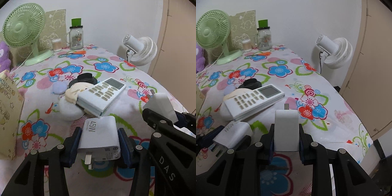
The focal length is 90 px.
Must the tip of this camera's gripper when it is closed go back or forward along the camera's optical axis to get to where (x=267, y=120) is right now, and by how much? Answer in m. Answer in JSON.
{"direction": "forward", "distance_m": 0.043}

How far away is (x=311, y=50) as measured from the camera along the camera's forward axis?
73.0 cm

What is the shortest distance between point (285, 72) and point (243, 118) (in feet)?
0.665

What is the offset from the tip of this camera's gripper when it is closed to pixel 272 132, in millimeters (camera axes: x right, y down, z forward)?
(-13, -7, -33)

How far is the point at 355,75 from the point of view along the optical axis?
3.119 feet

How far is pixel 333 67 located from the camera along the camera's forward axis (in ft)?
2.018

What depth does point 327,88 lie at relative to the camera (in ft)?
0.812

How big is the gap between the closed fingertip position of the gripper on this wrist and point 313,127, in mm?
62

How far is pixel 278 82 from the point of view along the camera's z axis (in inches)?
9.80

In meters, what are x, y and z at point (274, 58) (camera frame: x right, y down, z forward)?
(-0.081, -0.173, 0.372)

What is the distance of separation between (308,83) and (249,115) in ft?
0.589

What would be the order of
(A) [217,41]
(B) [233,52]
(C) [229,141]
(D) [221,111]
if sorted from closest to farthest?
(C) [229,141], (D) [221,111], (A) [217,41], (B) [233,52]

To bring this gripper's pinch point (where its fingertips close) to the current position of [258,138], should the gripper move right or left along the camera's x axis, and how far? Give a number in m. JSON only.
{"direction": "left", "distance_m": 0.052}

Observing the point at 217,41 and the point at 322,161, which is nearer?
the point at 322,161

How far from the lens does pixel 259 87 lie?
229 mm

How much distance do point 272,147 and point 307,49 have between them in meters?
0.787

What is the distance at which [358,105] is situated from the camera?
1.029 m

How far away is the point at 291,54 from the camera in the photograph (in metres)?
0.412

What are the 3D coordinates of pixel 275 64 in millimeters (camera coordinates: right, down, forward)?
(-67, -128, 330)

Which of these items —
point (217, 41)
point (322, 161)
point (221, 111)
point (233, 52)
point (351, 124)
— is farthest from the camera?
point (233, 52)

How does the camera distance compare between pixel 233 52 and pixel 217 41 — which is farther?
pixel 233 52

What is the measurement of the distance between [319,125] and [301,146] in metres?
0.098

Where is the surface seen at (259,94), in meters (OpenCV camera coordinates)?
(-0.065, -0.007, 0.168)

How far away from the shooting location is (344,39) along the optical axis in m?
0.510

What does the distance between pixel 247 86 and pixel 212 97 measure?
12.8 centimetres

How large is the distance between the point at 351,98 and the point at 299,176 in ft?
4.226

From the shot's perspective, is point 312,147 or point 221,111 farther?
point 221,111
